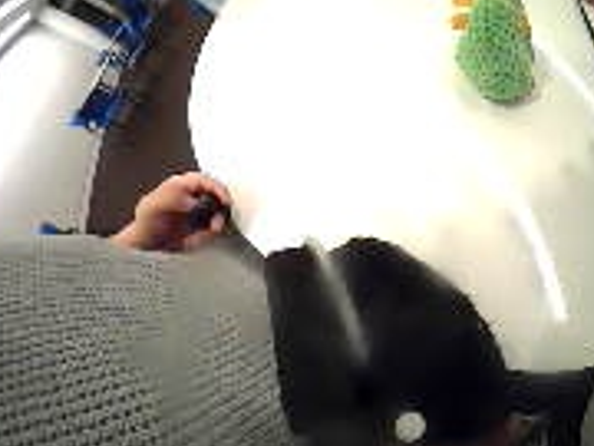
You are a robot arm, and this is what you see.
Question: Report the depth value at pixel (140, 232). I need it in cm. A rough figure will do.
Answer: Maybe 32 centimeters.

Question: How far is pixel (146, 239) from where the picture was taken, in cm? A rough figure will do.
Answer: Roughly 32 centimeters from the viewpoint.

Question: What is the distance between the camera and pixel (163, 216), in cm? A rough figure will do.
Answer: It's 33 centimeters away.

